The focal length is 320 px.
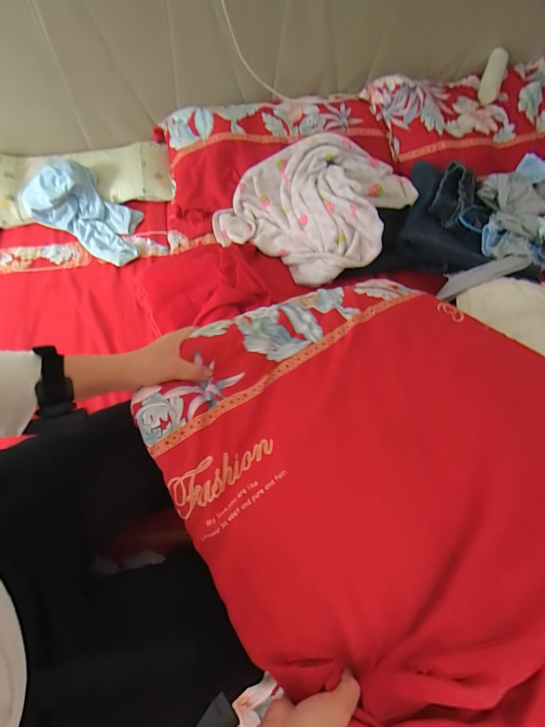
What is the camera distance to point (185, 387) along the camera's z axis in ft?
1.46

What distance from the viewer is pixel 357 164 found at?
0.76 meters

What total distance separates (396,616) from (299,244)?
2.391ft

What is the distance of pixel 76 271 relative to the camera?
0.83 m

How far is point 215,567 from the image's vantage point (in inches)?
15.43

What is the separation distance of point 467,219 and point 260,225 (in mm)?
471

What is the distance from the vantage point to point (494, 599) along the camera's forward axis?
33.1cm

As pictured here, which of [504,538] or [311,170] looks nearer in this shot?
[504,538]

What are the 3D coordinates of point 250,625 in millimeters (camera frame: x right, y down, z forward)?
(-25, 297, 367)

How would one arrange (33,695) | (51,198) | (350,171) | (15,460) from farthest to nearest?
(51,198) → (350,171) → (15,460) → (33,695)

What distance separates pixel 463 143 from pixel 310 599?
987 millimetres

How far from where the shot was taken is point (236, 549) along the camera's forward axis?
1.261 feet

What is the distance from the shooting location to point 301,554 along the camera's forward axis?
36.7cm

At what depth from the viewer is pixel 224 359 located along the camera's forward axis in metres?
0.48

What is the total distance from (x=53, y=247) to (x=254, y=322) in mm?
704

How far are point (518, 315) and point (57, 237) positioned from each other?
43.42 inches

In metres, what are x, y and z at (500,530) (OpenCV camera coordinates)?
(0.246, 0.180, 0.350)

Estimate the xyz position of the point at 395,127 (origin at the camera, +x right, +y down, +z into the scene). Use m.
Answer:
(0.313, -0.602, 0.827)

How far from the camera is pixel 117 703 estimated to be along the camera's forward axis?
357 millimetres

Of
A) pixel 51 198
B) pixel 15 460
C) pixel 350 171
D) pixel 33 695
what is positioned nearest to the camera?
pixel 33 695

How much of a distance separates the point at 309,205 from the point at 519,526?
0.71 m

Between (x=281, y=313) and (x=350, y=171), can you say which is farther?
(x=350, y=171)

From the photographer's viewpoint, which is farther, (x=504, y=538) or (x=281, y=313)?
(x=281, y=313)
